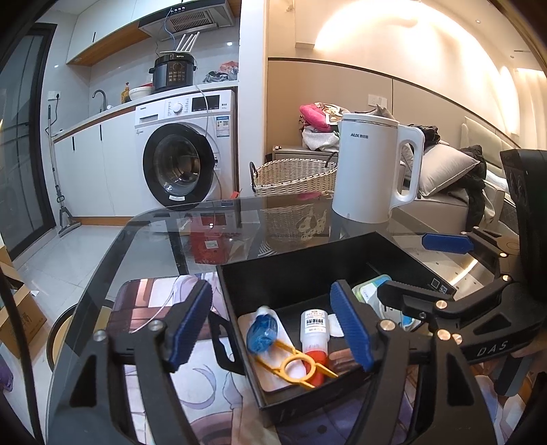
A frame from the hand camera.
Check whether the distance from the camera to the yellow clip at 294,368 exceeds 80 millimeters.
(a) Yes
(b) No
a
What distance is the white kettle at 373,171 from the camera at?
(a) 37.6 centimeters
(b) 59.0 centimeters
a
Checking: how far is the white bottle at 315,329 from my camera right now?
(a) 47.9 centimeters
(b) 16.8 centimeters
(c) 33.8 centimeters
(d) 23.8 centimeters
b
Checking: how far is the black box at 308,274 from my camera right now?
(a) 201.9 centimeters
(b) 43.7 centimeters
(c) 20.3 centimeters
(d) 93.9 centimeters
c
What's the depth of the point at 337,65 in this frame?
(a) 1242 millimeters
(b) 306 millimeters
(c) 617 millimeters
a
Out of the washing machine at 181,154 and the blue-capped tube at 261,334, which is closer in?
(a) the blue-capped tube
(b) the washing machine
a
